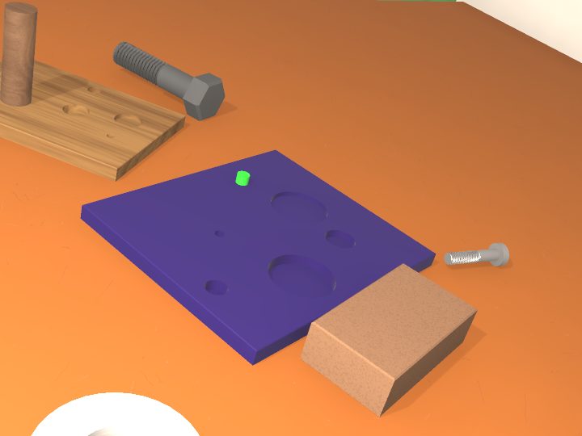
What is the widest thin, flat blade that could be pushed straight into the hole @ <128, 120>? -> around 2.0 cm
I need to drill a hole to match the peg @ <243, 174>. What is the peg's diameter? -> around 0.8 cm
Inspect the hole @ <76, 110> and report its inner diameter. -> around 1.8 cm
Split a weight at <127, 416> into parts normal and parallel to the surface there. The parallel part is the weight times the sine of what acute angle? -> around 0 degrees
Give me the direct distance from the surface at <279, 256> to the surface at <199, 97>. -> around 18.2 cm
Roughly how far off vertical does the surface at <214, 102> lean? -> around 0 degrees
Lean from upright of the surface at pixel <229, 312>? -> around 90 degrees
